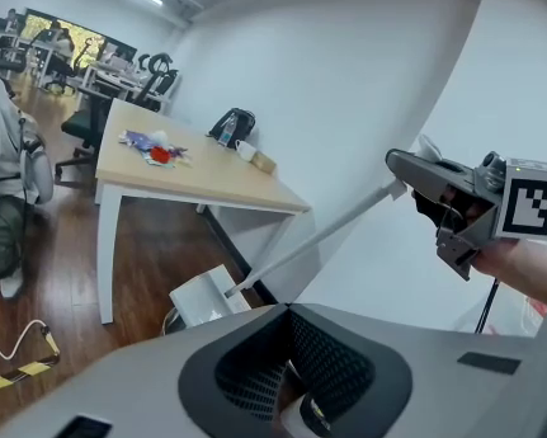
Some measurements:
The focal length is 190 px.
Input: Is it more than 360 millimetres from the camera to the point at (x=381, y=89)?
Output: yes
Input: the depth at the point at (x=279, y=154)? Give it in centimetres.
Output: Roughly 130.6 centimetres.
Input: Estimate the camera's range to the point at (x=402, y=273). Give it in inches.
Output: 24.1 inches from the camera.
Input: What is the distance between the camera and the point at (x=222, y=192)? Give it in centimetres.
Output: Depth: 64.1 centimetres.
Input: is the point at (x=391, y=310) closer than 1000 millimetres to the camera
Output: yes
